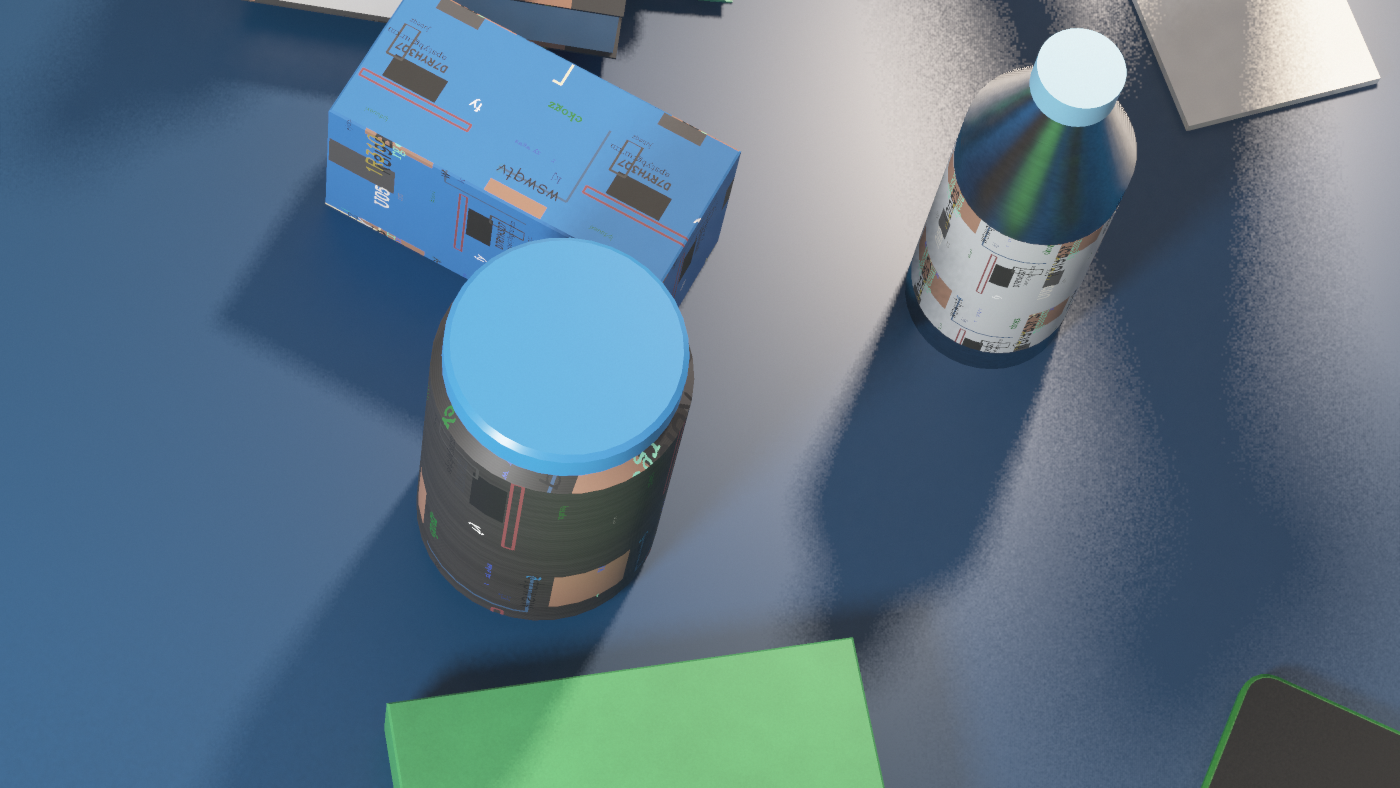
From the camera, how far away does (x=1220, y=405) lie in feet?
4.485

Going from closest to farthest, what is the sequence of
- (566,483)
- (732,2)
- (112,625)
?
(566,483), (112,625), (732,2)

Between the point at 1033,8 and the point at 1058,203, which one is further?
the point at 1033,8

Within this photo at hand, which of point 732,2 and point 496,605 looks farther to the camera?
point 732,2

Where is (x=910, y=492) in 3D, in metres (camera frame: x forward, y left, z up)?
(1.339, -0.077, -0.036)

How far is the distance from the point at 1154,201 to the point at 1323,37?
101 millimetres

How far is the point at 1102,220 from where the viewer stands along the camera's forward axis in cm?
126.5

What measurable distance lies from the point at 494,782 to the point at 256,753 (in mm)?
88

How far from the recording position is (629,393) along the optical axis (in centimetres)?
118.3

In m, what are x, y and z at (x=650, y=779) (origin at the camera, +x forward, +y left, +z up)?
(1.255, 0.017, -0.132)

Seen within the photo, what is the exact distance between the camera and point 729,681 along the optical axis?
127.2 cm

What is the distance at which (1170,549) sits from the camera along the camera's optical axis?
1.342m

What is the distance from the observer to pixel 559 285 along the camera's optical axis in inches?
47.06

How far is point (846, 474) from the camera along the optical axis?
4.395ft

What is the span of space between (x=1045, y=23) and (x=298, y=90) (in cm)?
29.0

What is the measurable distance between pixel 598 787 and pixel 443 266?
0.217m

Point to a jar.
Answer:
(552,427)

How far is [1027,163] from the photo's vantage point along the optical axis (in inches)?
48.70
